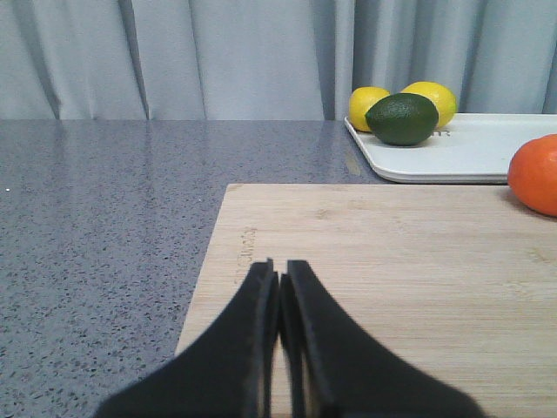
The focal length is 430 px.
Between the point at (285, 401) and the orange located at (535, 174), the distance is 25.7 cm.
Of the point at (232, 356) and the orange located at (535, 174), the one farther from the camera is the orange located at (535, 174).
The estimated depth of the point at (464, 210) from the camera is 34.1 cm.
